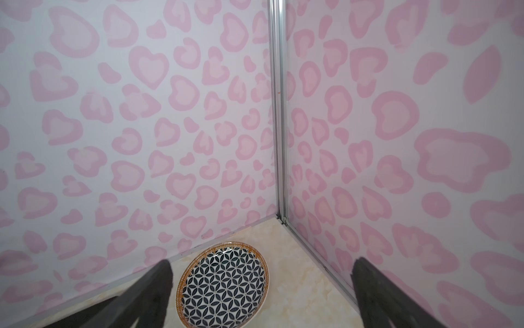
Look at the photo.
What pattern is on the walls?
The walls have pink hearts and rounded blotches on a pale background.
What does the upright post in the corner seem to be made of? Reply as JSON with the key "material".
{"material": "metal"}
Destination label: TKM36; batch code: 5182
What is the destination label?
TKM36
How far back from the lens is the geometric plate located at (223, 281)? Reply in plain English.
About 43.0 cm from the camera.
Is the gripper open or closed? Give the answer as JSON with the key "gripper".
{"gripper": "open"}
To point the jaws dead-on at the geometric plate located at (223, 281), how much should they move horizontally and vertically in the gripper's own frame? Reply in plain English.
The move is 8.8 cm left and 33.3 cm down.
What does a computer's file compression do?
It makes files take up less storage space by encoding their data more efficiently.
